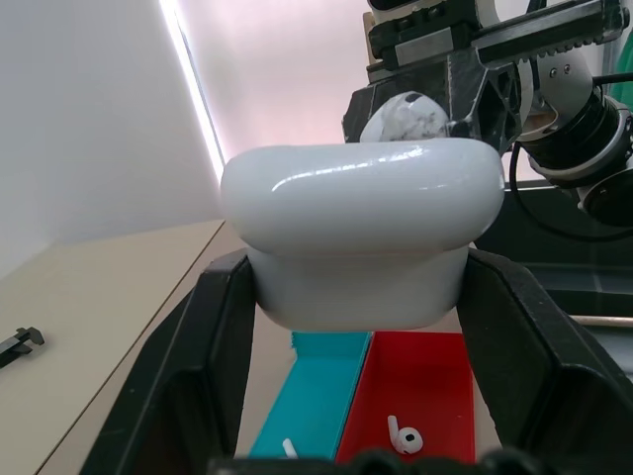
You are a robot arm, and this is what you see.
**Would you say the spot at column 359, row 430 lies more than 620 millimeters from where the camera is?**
no

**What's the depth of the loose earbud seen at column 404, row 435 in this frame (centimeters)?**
23.9 centimeters

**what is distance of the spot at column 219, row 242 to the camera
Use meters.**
0.632 meters

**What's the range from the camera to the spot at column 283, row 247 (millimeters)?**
76 millimeters

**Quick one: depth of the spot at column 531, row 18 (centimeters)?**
11.6 centimeters

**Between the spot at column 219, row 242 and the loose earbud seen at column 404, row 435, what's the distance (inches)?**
18.1 inches

